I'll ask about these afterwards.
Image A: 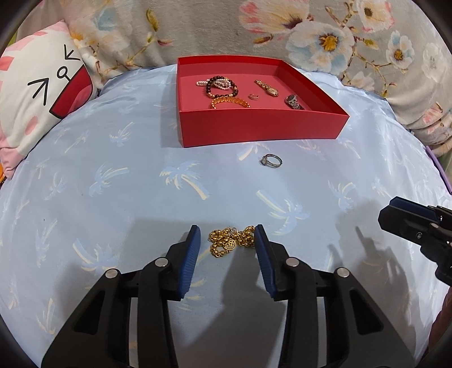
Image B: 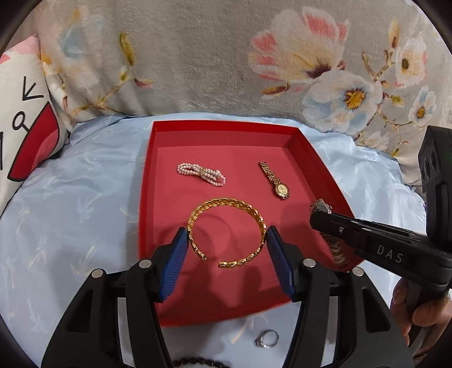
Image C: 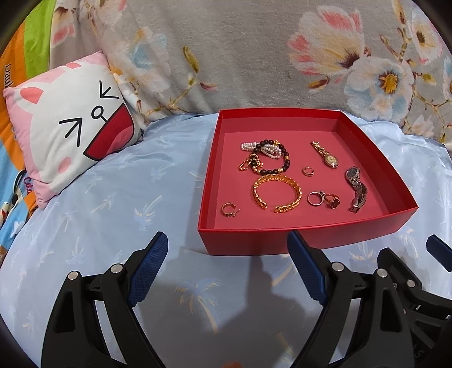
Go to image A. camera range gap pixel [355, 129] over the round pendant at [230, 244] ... 0.144 m
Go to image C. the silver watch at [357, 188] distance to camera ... 0.188 m
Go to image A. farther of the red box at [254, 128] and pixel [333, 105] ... pixel [333, 105]
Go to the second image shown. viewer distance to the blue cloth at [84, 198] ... 0.181 m
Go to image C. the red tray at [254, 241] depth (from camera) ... 0.131 m
